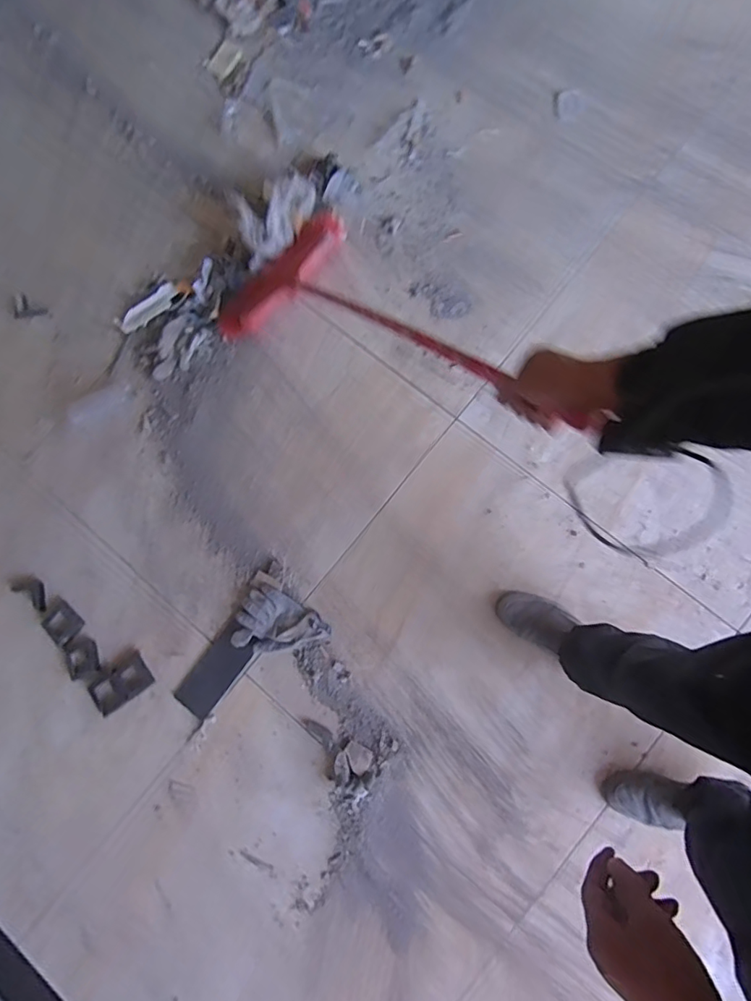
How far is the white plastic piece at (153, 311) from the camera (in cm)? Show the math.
Endpoints: (121, 331), (178, 286)
True size ≈ 18.5 cm
Size in pixels = √((178 − 121)² + (331 − 286)²) = 73 px
Focal length ≈ 520 px
Distance from the camera = focal length × true size / size in pixels = 520 × 18.5 / 73 = 131.8 cm
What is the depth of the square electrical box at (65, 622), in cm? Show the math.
Endpoints: (47, 606), (76, 636)
True size ≈ 10.0 cm
Size in pixels = √((76 − 47)² + (636 − 606)²) = 42 px
Distance from the camera = focal length × true size / size in pixels = 520 × 10.0 / 42 = 123.8 cm
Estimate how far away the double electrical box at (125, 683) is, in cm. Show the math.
Endpoints: (91, 699), (146, 664)
True size ≈ 15.4 cm
Size in pixels = √((146 − 91)² + (699 − 664)²) = 65 px
Distance from the camera = focal length × true size / size in pixels = 520 × 15.4 / 65 = 123.2 cm
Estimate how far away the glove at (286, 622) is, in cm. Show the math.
Endpoints: (232, 634), (330, 634)
True size ≈ 23.1 cm
Size in pixels = 330 − 232 = 98 px
Distance from the camera = focal length × true size / size in pixels = 520 × 23.1 / 98 = 122.6 cm
